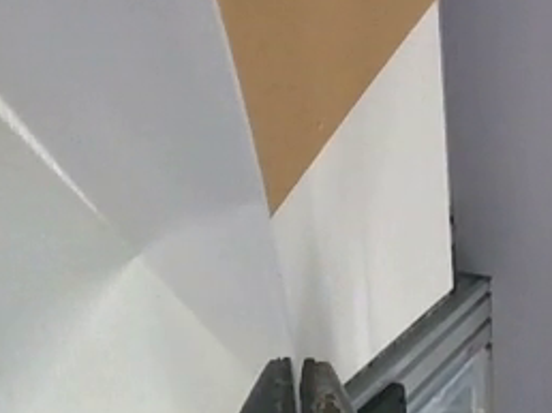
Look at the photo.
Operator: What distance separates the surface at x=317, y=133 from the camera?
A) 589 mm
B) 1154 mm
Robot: A
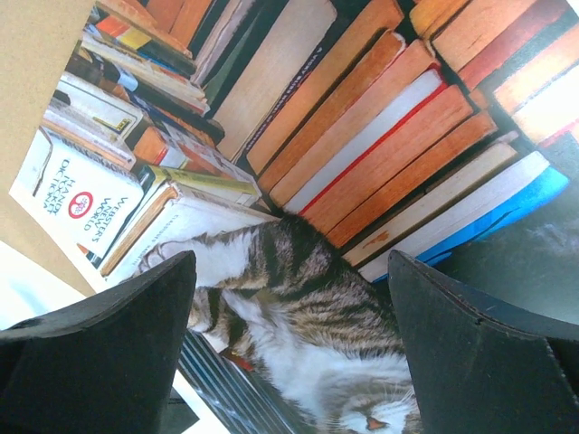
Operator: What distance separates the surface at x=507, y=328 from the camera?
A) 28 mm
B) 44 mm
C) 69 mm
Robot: C
